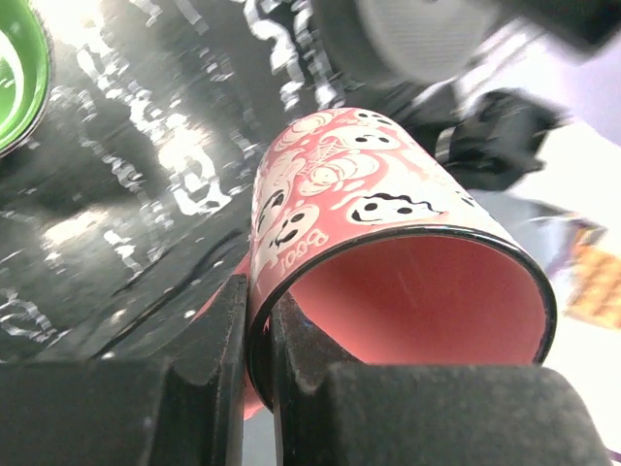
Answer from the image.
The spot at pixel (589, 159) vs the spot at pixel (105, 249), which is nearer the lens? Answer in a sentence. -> That would be the spot at pixel (105, 249).
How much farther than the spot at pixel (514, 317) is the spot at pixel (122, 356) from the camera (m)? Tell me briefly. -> Close to 0.203 meters.
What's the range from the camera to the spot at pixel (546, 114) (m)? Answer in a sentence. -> That's 0.398 meters.
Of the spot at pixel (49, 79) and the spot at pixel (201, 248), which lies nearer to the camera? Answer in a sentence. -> The spot at pixel (49, 79) sits closer.
